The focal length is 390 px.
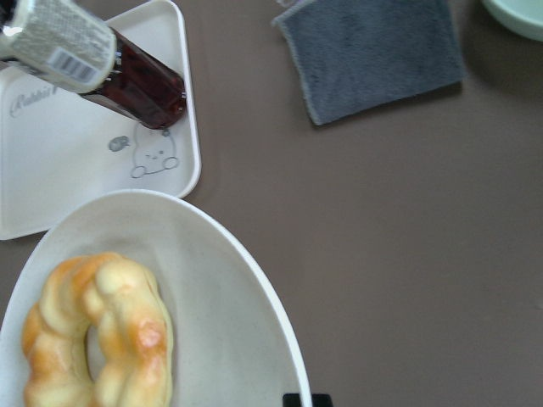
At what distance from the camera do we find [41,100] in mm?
487

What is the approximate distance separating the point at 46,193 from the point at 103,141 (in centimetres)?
10.1

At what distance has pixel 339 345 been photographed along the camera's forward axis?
1.032ft

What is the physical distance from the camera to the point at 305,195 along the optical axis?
342mm

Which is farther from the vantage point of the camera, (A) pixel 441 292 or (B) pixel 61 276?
(A) pixel 441 292

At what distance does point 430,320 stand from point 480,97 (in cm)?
17.4

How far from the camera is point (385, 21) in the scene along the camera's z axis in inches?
12.85

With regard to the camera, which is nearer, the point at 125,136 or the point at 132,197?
the point at 132,197

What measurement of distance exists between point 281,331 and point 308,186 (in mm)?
207

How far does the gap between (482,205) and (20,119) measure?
52.9cm

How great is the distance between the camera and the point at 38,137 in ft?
1.576

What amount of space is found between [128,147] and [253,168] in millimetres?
152

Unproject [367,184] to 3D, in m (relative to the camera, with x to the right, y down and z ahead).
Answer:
(0.078, -0.015, 0.322)

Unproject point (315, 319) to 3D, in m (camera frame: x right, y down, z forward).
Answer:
(0.035, 0.097, 0.325)

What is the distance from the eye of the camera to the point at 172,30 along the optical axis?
16.48 inches

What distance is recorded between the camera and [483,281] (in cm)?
28.2

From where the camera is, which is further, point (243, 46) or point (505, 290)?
point (243, 46)

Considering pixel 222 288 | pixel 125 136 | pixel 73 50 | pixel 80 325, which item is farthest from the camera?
pixel 125 136

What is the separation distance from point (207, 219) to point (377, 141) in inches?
7.83

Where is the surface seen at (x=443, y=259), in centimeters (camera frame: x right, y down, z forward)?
(12.8, 4.3, 29.4)

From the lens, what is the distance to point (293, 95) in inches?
14.09

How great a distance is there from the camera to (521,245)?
27.6 cm

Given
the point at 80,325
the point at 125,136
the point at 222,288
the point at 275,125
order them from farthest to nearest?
the point at 125,136
the point at 275,125
the point at 80,325
the point at 222,288
